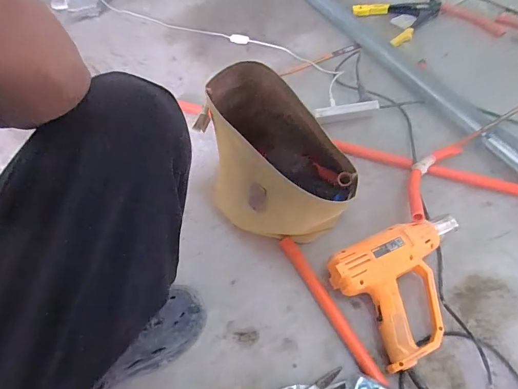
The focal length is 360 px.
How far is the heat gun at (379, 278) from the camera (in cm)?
56.6
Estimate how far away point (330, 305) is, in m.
0.559
